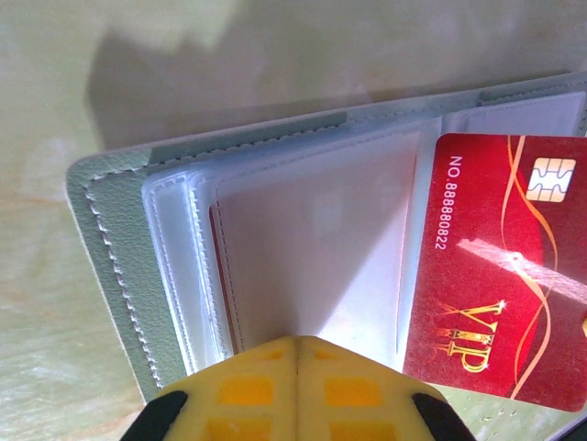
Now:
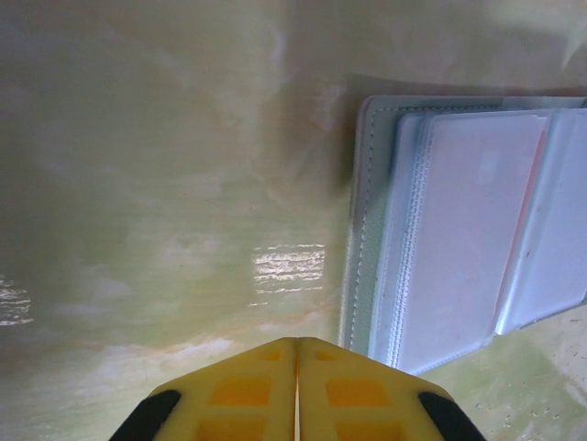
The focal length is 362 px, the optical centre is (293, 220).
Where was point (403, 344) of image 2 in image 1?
hidden
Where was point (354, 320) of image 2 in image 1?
hidden
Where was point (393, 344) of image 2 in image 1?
hidden
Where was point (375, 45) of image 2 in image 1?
[107, 69]
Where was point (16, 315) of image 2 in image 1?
out of view
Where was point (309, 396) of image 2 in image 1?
on the gripper
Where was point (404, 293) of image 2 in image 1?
hidden
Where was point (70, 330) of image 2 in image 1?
out of view
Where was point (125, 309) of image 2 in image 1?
out of view
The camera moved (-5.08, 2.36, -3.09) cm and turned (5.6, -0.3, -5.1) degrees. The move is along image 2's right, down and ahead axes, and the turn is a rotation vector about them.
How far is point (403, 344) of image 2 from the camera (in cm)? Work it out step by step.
Same point in image 1: hidden, so can't triangulate
Depth ≈ 12.8 cm
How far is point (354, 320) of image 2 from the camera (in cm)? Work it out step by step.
Same point in image 1: hidden, so can't triangulate
Depth ≈ 12.3 cm
